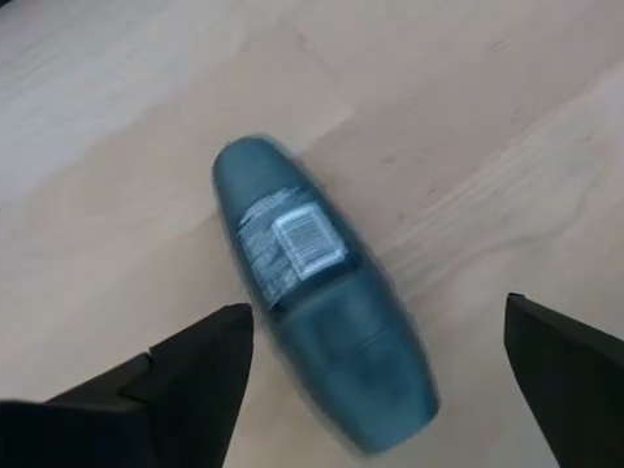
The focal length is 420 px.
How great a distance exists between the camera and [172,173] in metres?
0.165

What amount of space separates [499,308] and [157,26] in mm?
175

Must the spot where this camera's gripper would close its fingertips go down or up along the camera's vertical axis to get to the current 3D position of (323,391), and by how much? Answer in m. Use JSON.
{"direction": "down", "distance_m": 0.028}

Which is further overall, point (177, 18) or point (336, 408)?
point (177, 18)

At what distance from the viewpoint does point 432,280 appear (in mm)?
165

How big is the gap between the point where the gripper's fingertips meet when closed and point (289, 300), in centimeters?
3.3

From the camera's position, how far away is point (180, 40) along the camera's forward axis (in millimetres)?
167

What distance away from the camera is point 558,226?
6.56 inches

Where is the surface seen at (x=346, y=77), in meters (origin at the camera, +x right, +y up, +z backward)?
(0.014, 0.062, -0.168)

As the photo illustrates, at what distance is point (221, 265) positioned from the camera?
16.3 cm

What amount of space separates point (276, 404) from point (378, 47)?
14.7 centimetres

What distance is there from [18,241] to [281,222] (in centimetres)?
10.3

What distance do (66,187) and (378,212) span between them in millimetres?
119

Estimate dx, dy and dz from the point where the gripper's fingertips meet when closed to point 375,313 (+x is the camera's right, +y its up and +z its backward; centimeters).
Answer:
(0.2, -0.4, -1.7)

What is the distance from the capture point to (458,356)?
6.45 inches

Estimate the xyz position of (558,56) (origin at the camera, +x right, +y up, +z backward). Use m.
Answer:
(0.103, 0.074, -0.170)

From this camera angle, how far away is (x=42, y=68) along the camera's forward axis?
0.165 m

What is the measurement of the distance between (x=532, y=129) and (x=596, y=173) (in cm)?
3.3

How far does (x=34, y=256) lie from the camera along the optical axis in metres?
0.163

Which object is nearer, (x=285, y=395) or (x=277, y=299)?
(x=277, y=299)

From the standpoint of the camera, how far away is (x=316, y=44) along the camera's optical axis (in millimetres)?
168

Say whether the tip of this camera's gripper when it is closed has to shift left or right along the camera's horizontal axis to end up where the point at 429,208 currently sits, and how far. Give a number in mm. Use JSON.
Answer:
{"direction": "right", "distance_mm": 30}

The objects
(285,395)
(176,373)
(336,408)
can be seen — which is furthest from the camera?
(285,395)

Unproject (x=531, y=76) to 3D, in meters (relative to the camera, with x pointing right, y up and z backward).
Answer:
(0.091, 0.066, -0.169)

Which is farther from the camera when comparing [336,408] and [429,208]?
[429,208]

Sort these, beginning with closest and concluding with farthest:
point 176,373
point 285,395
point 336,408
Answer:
point 176,373
point 336,408
point 285,395

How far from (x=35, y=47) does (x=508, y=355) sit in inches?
7.67
